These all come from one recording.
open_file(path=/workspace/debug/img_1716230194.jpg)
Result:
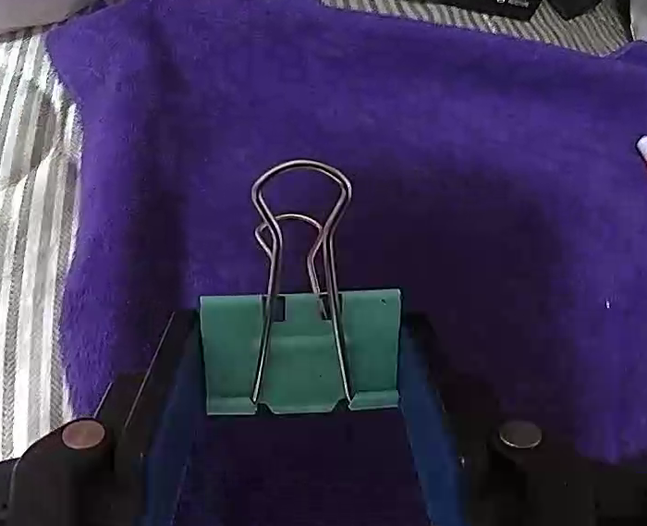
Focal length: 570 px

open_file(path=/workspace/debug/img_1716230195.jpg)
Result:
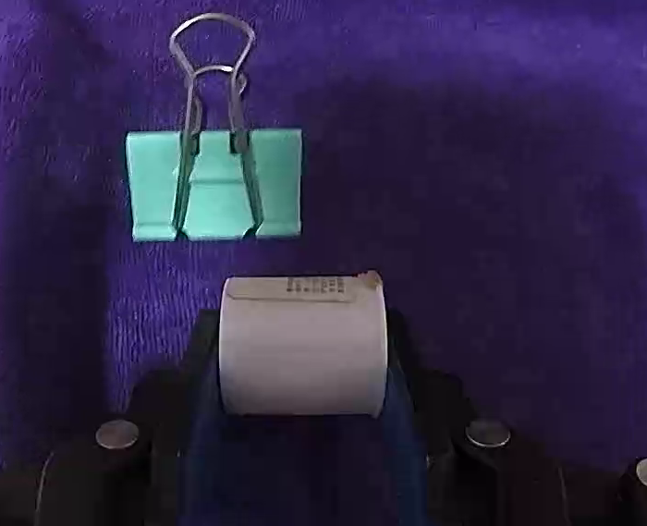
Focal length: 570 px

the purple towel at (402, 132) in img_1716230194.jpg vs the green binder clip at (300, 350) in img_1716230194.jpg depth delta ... 5 inches
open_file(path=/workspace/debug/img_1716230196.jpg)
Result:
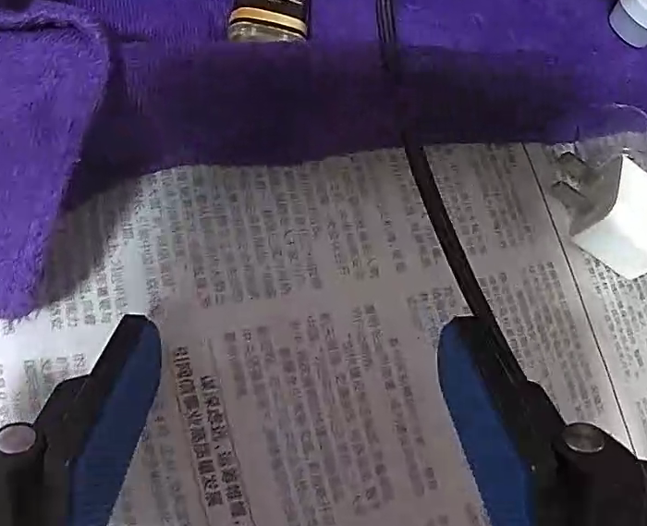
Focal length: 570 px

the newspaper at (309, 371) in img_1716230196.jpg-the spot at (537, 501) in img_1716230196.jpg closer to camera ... the spot at (537, 501) in img_1716230196.jpg
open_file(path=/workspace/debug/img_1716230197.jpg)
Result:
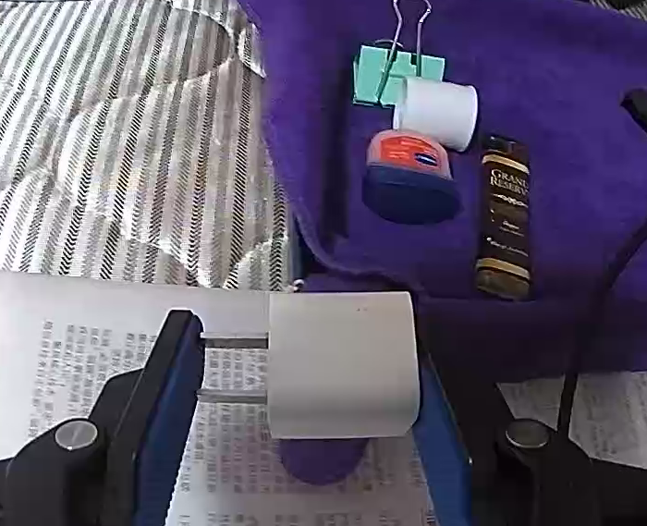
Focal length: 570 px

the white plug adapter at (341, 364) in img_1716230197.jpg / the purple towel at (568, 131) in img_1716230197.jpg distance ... 9 inches
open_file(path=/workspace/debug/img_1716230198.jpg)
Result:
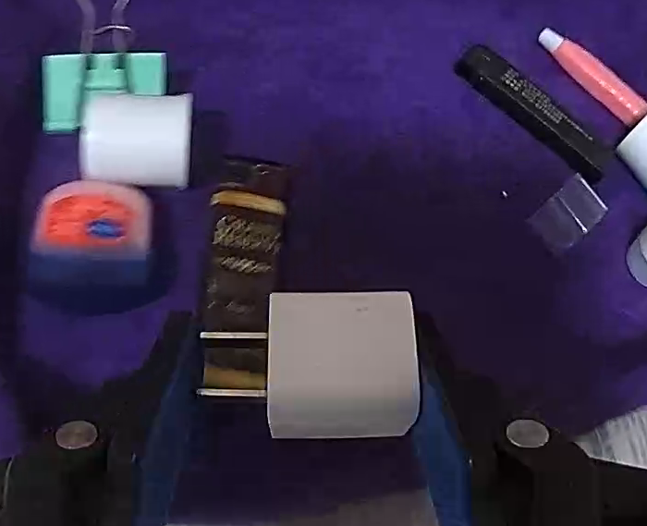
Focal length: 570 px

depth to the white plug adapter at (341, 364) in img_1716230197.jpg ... 4 inches
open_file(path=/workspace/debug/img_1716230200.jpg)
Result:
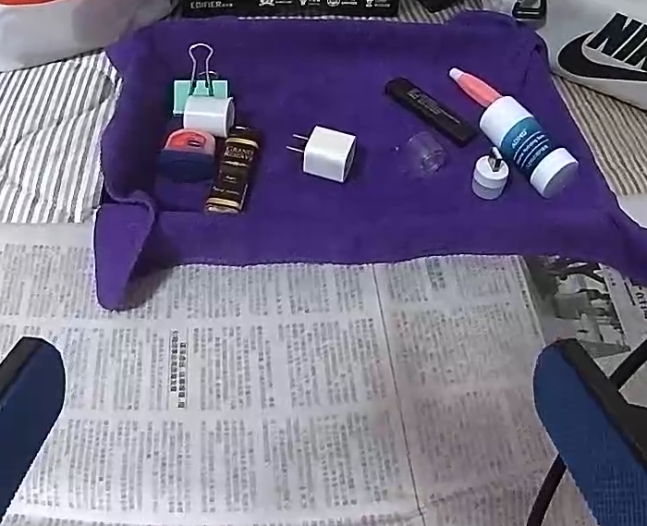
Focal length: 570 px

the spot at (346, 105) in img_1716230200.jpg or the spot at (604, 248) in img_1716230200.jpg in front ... the spot at (604, 248) in img_1716230200.jpg
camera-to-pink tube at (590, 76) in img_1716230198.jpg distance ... 10 inches
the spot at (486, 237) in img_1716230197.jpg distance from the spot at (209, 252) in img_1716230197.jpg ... 4 inches
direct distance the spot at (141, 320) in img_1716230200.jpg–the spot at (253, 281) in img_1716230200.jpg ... 3 inches
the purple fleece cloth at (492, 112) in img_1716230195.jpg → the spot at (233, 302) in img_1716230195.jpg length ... 4 inches
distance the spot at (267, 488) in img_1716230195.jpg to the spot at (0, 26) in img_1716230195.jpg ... 5 inches
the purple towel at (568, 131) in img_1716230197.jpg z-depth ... 11 inches
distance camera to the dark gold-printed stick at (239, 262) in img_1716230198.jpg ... 6 inches
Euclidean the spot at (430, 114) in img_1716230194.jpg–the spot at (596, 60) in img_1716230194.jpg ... 4 inches
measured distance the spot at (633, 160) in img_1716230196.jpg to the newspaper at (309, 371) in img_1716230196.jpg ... 5 inches
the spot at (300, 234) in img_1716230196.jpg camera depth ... 6 inches
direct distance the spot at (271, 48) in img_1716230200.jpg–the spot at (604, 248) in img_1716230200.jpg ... 12 inches
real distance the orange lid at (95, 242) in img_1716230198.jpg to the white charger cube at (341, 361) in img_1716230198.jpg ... 3 inches
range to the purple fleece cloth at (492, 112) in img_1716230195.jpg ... 6 inches
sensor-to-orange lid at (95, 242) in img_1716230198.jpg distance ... 6 inches
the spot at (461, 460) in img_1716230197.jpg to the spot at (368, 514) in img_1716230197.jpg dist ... 4 inches
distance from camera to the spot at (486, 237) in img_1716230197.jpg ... 8 inches
